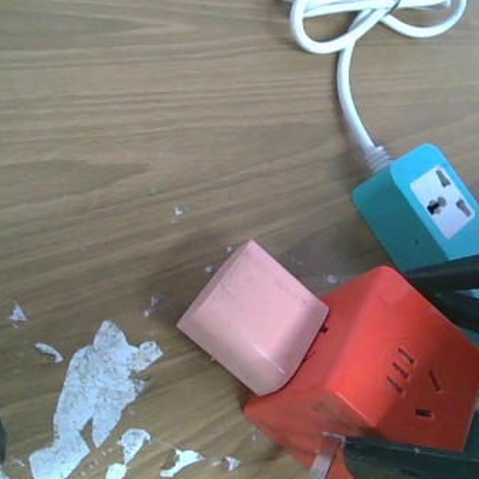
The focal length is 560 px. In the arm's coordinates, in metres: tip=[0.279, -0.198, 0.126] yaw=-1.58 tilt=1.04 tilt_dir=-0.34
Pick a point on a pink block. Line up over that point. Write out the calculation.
Pink block: at (255, 319)
Where the gripper would land: (82, 475)
Gap right in the image ~ 0.046 m
Gap up in the image ~ 0.050 m
Image right, in the arm's axes = (cos(yaw), sin(yaw)) = (cos(-1.58), sin(-1.58)) = (-0.009, -1.000)
Image up, in the arm's axes = (-sin(yaw), cos(yaw)) = (1.000, -0.009)
Move = gap right * image right + gap up * image up = 0.046 * (-0.009, -1.000) + 0.050 * (1.000, -0.009) = (0.050, -0.046) m
Goal = tip + move = (0.279, -0.198) + (0.050, -0.046) = (0.329, -0.244) m
Length of the move = sqrt(0.050**2 + (-0.046)**2) = 0.068 m
Already lined up (within 0.02 m)? 0.068 >= 0.02, so no
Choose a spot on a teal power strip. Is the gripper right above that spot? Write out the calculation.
Teal power strip: at (423, 213)
Where the gripper would land: (82, 475)
Gap right in the image ~ 0.143 m
Gap up in the image ~ 0.122 m
Image right, in the arm's axes = (cos(yaw), sin(yaw)) = (cos(-1.58), sin(-1.58)) = (-0.009, -1.000)
Image up, in the arm's axes = (-sin(yaw), cos(yaw)) = (1.000, -0.009)
Move = gap right * image right + gap up * image up = 0.143 * (-0.009, -1.000) + 0.122 * (1.000, -0.009) = (0.121, -0.144) m
Goal = tip + move = (0.279, -0.198) + (0.121, -0.144) = (0.400, -0.342) m
Length of the move = sqrt(0.121**2 + (-0.144)**2) = 0.188 m
Lined up (within 0.02 m)? 0.188 >= 0.02, so no
